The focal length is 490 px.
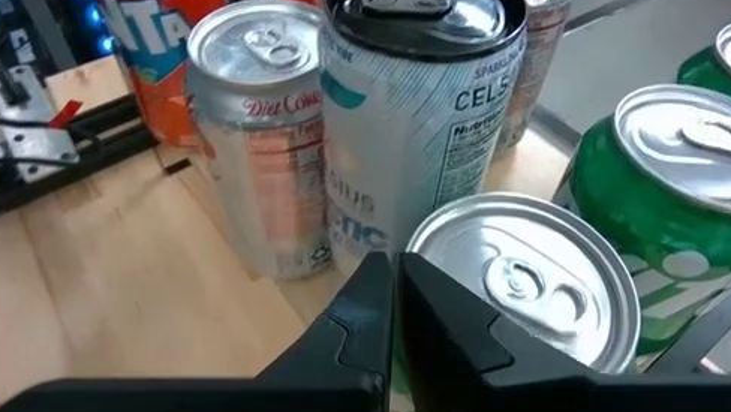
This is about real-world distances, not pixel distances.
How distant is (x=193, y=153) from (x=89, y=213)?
0.716 ft

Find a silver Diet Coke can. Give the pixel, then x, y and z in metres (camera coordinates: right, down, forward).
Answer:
[268,132], at (-0.034, -0.026, 0.170)

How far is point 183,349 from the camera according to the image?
1.229ft

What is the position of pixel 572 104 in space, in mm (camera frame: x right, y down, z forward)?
(795, -391, 1857)

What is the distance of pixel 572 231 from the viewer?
0.12 meters

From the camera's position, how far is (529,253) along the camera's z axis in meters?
0.12

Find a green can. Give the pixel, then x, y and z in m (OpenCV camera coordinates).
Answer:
[682,207], at (0.088, 0.000, 0.136)

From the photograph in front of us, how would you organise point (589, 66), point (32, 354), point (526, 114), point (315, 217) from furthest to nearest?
point (589, 66)
point (32, 354)
point (526, 114)
point (315, 217)

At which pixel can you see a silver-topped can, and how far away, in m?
[528,282], 0.118 m

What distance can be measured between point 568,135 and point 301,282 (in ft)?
5.55

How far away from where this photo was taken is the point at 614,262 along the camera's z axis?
0.392 ft

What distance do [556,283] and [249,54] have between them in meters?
0.12

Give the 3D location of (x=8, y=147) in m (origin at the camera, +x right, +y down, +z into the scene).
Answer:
(-0.343, -0.056, 0.454)

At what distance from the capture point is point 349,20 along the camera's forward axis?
12.3cm

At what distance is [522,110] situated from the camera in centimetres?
27.3

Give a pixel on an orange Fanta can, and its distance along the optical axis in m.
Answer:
[150,20], 0.227 m

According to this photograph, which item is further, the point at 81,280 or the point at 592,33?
the point at 592,33

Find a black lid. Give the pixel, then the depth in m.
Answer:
(429, 17), 0.123 m

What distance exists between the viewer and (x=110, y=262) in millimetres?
418

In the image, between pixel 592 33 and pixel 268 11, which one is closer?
pixel 268 11

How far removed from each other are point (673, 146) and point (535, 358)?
11.2cm

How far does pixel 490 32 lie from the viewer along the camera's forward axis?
4.76 inches
